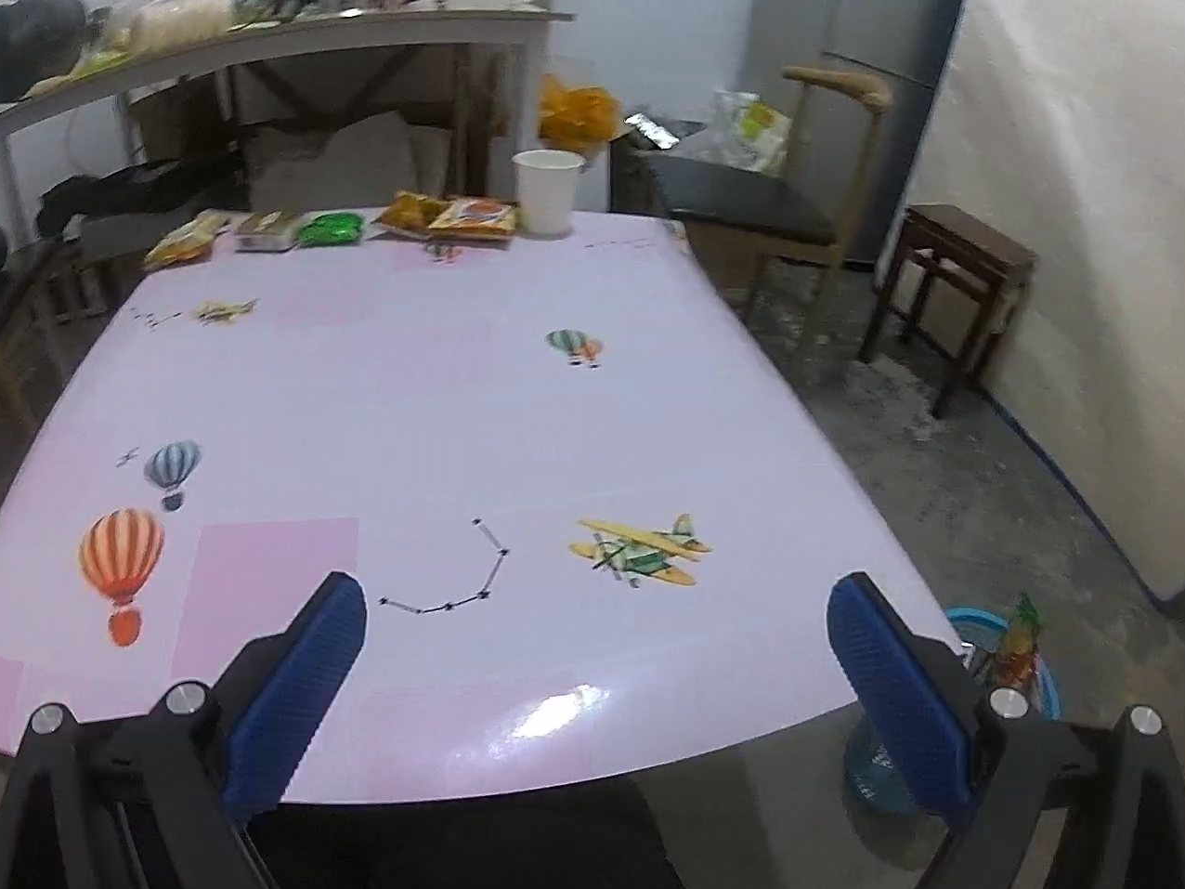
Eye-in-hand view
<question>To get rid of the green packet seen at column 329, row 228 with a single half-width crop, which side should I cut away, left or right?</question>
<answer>Left.</answer>
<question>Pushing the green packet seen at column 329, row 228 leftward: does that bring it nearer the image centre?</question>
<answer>No.</answer>
